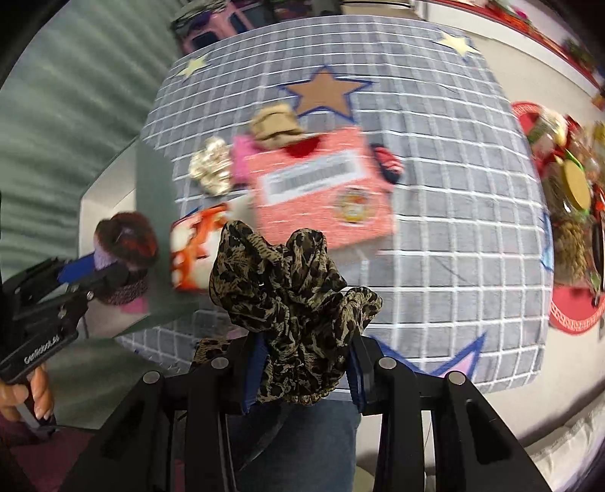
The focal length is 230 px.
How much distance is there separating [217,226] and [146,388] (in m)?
0.20

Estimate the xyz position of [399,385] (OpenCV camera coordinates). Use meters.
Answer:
(0.031, 0.044, 0.060)

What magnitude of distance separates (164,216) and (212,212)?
0.383ft

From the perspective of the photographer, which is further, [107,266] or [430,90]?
[430,90]

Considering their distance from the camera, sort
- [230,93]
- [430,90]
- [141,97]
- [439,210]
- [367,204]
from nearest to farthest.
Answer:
[367,204], [439,210], [430,90], [230,93], [141,97]

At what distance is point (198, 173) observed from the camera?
0.30 metres

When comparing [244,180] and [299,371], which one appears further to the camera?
[244,180]

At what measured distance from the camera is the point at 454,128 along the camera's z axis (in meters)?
0.26

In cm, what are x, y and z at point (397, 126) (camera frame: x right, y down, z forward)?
(13.1, -16.9, 27.8)

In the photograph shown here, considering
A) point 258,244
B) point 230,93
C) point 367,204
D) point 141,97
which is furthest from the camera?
point 141,97

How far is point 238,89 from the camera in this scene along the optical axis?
1.164 feet

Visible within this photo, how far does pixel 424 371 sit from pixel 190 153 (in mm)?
472

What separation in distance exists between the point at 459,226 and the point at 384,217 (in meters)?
0.19

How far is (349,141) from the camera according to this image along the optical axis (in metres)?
0.13

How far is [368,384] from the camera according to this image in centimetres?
6.7

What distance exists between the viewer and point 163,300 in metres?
0.24

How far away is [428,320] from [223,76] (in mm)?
557

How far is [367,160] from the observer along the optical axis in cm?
12.8

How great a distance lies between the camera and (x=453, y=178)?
251 millimetres

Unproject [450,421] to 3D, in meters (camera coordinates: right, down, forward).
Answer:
(0.045, 0.052, 0.045)

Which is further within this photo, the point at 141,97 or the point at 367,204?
the point at 141,97

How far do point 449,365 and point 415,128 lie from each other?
0.31m

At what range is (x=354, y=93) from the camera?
0.30 meters
